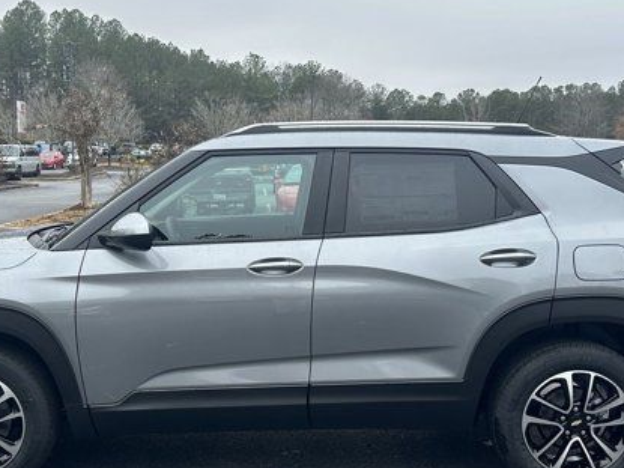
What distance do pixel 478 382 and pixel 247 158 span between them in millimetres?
1601

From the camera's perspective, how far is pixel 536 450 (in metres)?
3.91

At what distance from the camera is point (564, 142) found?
4.14 metres

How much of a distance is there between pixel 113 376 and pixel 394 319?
4.54ft

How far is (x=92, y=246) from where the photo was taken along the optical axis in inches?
148

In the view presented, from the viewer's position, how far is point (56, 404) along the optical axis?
12.5 feet

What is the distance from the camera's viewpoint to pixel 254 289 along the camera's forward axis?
12.1ft

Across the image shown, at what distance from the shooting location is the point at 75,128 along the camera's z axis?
772 inches

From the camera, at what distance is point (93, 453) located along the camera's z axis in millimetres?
4433

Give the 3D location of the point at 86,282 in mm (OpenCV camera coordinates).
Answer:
(-1081, 230, 3690)

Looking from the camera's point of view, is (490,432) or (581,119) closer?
(490,432)

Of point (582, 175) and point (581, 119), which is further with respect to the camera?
point (581, 119)

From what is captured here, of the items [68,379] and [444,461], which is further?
[444,461]

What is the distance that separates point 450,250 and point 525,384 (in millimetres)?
757

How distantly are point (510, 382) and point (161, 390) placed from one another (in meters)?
1.71

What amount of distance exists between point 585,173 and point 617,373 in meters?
1.00

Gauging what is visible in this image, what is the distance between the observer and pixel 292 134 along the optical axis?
4.07 metres

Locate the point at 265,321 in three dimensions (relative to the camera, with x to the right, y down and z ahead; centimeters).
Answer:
(-22, 42, 371)

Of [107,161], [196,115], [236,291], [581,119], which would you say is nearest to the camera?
[236,291]

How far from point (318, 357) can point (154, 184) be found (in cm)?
118

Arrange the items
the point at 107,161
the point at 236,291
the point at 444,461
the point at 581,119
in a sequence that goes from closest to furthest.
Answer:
the point at 236,291
the point at 444,461
the point at 107,161
the point at 581,119

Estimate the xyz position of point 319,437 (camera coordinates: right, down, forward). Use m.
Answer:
(0.05, 1.25, 4.76)

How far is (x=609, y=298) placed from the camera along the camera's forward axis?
383 cm
